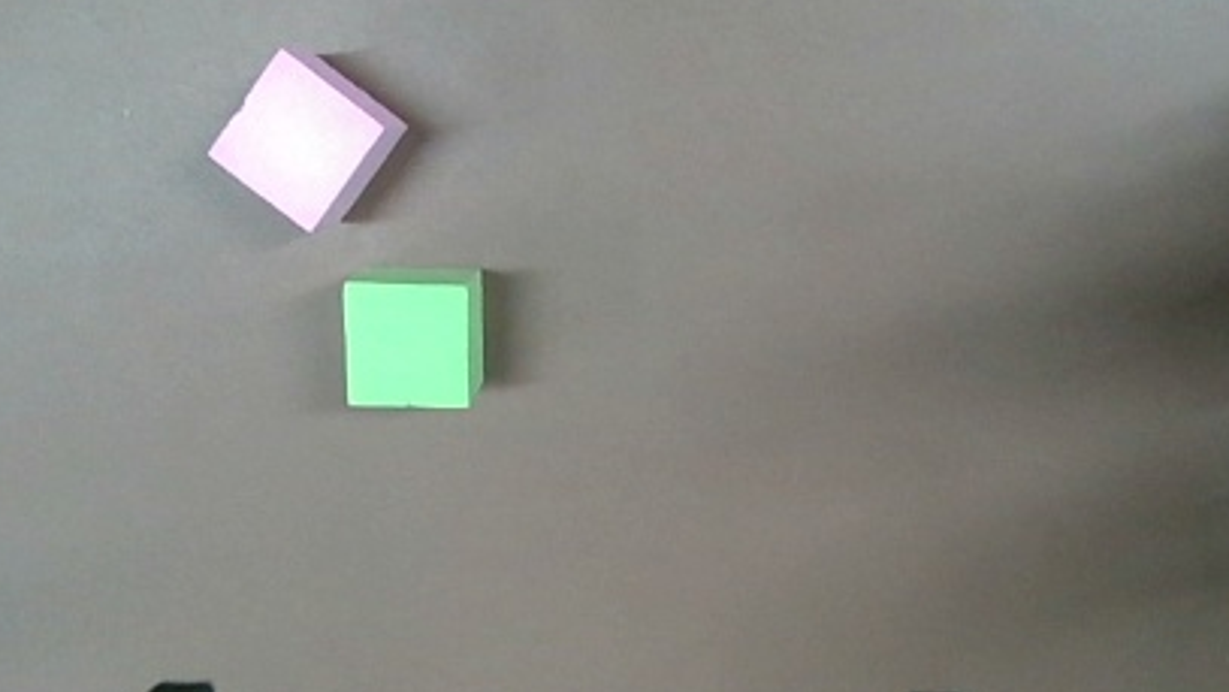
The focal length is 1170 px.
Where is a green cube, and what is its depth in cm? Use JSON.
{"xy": [418, 346], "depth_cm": 55.8}
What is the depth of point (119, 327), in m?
0.615
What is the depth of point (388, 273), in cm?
61.0
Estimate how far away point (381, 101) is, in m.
0.597
